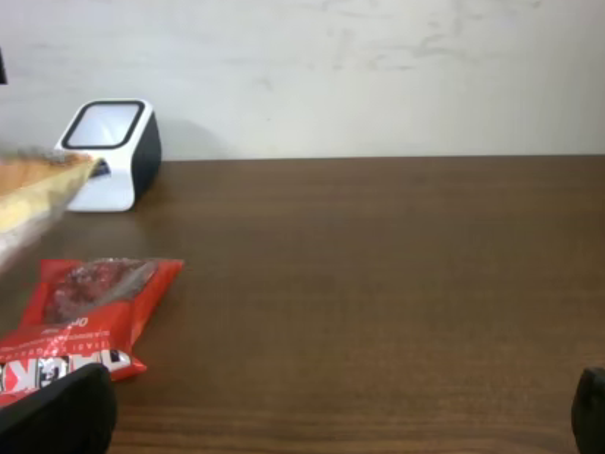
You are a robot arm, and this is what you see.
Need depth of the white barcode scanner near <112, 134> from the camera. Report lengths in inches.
Approximately 20.8 inches.
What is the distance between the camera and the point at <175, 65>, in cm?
58.2 centimetres.
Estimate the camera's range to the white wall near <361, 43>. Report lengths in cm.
The depth is 55.3 centimetres.
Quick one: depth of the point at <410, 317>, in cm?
35.6 centimetres.
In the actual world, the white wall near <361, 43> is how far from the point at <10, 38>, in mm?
I'd say 413 millimetres.
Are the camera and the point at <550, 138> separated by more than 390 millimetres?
Yes.
